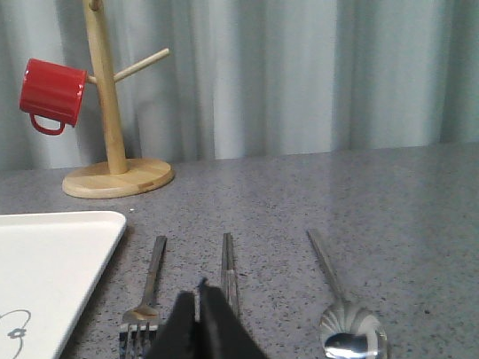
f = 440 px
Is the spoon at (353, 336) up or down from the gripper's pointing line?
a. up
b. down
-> b
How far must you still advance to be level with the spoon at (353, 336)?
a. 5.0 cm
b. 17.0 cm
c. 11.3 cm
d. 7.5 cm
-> c
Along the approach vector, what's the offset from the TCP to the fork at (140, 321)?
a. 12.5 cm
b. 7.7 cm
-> a
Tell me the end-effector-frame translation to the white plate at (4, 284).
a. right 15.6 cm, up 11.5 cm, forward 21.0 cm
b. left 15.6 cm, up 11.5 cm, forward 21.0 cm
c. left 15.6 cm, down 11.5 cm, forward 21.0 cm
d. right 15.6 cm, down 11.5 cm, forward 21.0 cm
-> c
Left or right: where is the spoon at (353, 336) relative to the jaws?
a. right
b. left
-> a
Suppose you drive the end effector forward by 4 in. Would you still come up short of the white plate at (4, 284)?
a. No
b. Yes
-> b
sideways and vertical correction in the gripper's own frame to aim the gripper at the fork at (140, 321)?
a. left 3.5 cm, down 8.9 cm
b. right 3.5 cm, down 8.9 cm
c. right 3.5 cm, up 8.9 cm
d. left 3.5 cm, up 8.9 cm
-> a
